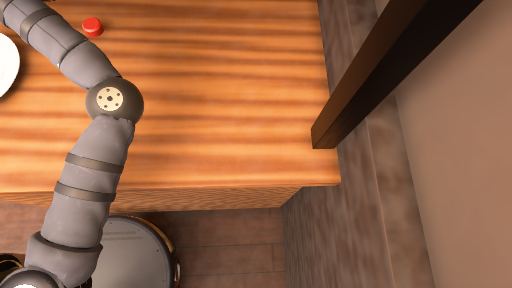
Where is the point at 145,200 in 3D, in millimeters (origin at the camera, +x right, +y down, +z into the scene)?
(-421, 215, 1107)

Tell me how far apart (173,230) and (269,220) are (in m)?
0.49

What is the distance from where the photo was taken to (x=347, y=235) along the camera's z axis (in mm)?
594

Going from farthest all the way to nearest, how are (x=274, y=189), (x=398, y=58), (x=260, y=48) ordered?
1. (x=274, y=189)
2. (x=260, y=48)
3. (x=398, y=58)

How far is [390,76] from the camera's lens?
1.183 feet

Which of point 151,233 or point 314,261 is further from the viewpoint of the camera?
point 151,233

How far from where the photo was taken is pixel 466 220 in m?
0.36

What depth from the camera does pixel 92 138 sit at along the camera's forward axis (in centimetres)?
46.8

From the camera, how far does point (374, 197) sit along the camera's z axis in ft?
1.54

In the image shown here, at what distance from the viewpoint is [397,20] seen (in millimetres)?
293

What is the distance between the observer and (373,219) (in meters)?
0.48

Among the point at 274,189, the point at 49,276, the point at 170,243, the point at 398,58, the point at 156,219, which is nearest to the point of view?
the point at 398,58

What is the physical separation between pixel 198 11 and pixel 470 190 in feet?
2.28

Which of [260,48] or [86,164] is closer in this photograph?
[86,164]

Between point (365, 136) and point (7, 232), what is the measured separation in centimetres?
174.4

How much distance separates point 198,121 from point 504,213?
53.6cm

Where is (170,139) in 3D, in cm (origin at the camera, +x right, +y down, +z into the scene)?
(-18.7, -1.0, 63.6)

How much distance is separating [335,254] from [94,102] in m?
0.59

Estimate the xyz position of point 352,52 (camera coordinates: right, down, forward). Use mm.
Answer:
(182, -172, 547)

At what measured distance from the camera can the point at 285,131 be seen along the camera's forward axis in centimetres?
65.5

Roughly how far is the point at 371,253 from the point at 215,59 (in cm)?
53.3

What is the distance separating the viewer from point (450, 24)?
0.902ft
